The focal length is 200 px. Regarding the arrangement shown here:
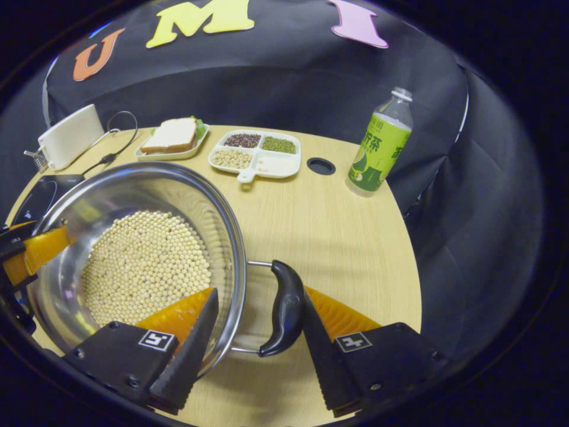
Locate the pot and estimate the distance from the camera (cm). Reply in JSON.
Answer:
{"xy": [161, 184], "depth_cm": 17.7}

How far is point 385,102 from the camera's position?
202 millimetres

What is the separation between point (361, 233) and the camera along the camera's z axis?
25.6cm

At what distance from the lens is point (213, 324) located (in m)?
0.10

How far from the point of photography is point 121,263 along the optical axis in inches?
5.96

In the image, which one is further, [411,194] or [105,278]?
[411,194]

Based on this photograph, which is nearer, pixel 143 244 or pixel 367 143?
pixel 143 244

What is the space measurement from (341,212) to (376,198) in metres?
0.09

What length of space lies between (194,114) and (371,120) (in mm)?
527

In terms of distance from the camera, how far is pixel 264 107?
488mm

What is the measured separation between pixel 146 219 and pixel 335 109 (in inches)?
22.60

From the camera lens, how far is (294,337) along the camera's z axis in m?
0.10

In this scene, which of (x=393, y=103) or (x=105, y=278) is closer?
(x=105, y=278)

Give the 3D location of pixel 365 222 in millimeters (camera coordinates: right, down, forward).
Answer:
(124, 14, 272)

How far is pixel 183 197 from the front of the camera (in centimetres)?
18.0

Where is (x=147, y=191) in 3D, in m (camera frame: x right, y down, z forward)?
(-0.161, -0.032, 0.182)

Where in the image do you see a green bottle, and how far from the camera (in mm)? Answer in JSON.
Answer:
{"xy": [380, 146], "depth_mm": 232}

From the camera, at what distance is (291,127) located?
1.782ft

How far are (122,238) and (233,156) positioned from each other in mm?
233
